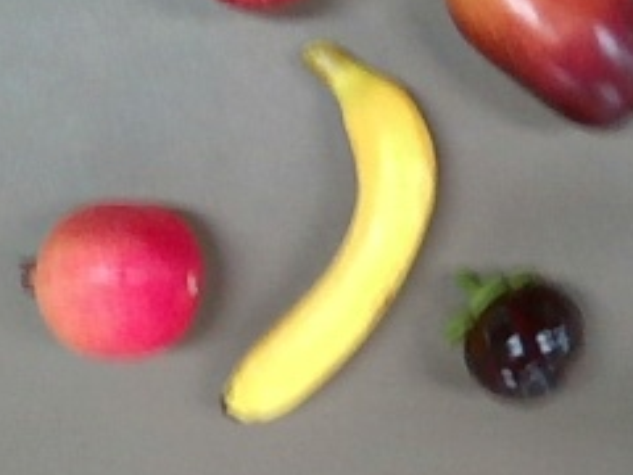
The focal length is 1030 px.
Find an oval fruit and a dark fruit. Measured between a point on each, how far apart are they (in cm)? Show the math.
Oval fruit: at (539, 3), depth: about 44.8 cm
Dark fruit: at (520, 325), depth: about 48.0 cm
Offset in the image plane: about 14.2 cm
Depth offset = 48.0 - 44.8 = 3.2 cm
Distance = sqrt(offset in the image plane^2 + depth offset^2) = sqrt(14.2^2 + 3.2^2) = 14.6 cm
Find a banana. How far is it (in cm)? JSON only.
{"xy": [328, 325], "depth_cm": 49.5}
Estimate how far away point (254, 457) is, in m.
0.549
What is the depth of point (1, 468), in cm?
55.7
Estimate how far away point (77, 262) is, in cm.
46.6
